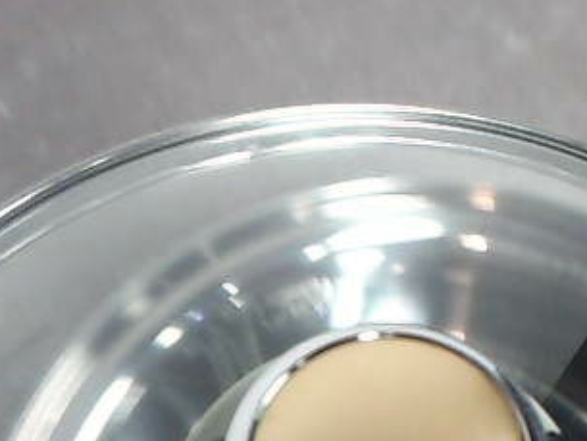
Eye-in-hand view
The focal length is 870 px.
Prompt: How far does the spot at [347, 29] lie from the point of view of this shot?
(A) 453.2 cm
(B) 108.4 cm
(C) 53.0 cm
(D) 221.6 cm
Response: C

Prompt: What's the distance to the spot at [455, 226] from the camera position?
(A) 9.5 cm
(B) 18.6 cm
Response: B

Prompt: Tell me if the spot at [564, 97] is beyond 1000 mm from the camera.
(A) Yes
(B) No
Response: B

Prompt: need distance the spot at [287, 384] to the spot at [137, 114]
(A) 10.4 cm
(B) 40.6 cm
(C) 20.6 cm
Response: B

